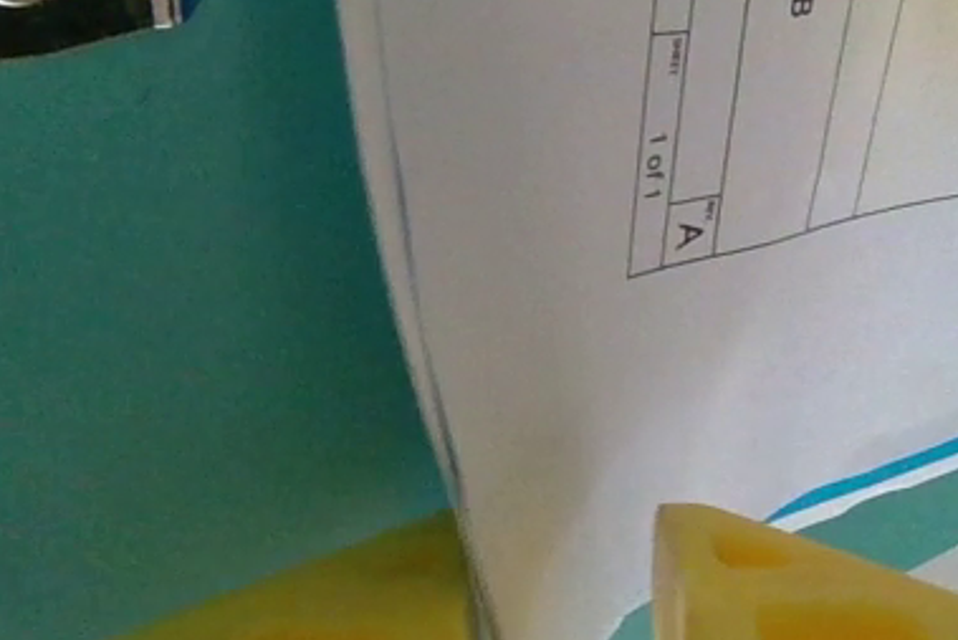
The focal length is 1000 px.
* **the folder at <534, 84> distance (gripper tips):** 44 mm
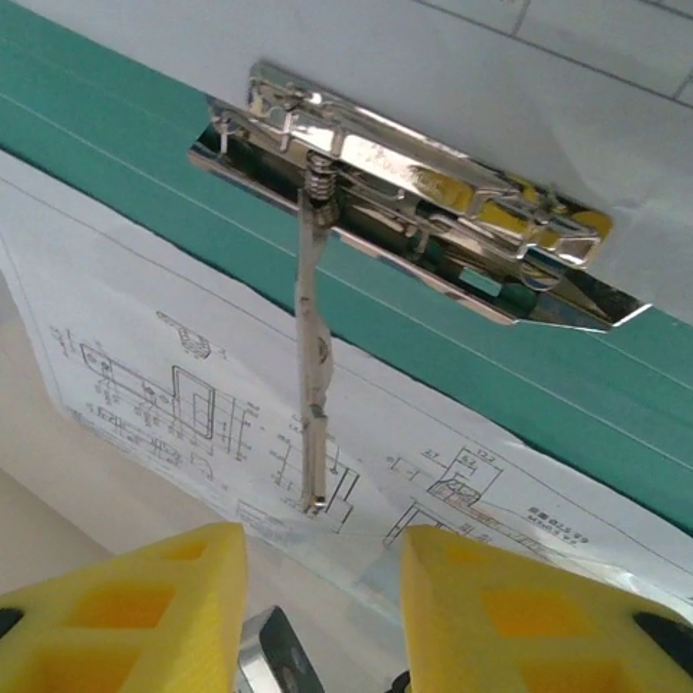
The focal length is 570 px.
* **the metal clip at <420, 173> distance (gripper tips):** 71 mm
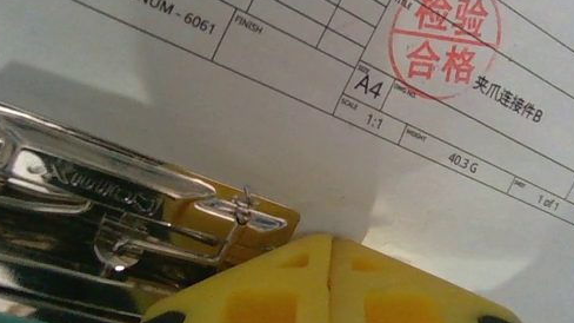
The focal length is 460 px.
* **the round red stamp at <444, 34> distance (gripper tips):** 51 mm
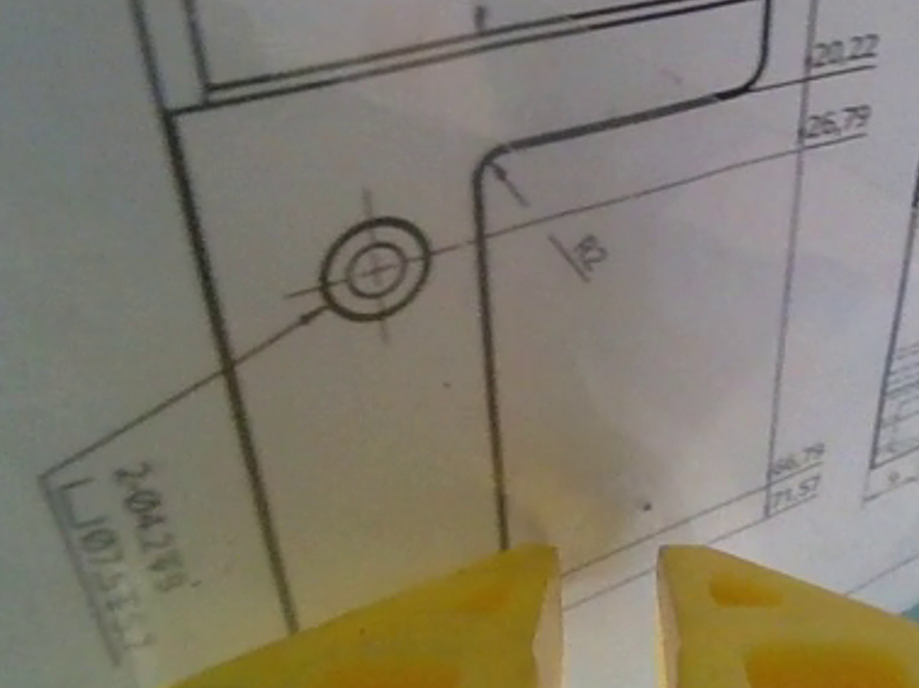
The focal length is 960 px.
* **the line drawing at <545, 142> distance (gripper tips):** 46 mm
